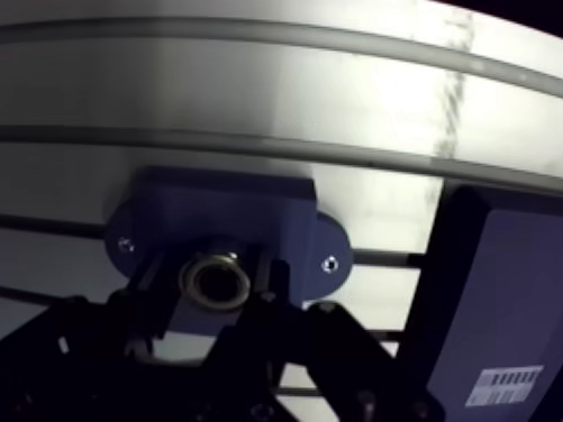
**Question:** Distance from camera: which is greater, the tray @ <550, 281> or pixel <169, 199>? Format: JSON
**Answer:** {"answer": "tray @ <550, 281>"}

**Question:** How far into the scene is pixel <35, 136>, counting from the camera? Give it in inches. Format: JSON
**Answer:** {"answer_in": 7.4}

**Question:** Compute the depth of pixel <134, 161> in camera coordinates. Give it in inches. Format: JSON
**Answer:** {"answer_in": 7.4}

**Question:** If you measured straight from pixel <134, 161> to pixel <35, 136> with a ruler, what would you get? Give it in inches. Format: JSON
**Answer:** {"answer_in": 2.3}

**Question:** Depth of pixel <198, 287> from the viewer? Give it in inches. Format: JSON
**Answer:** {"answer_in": 6.9}

